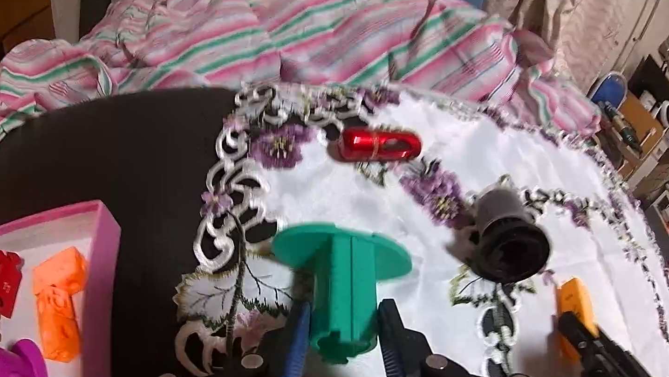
Question: is the black cylindrical filter left or right of the pink tray seen at x=103, y=260 in this picture?
Answer: right

Question: In the camera's frame, what displacement brings the black cylindrical filter seen at x=508, y=239 to where the red metallic capsule seen at x=378, y=144 is? Give left/right, up/down and forward/back. Use centimeters. Roughly is fine. Count left and down and forward as positive.
Answer: (+8, -7, +5)

Question: If the red metallic capsule were slid to the pink tray seen at x=103, y=260, which way would it move in the image, down or up?
Answer: down

Question: Does the red metallic capsule have a width above 4 cm? Write 1 for yes and 0 for no.
Answer: 0

Question: Relative to the red metallic capsule, is the pink tray seen at x=103, y=260 closer to or farther from the camera?
Answer: closer

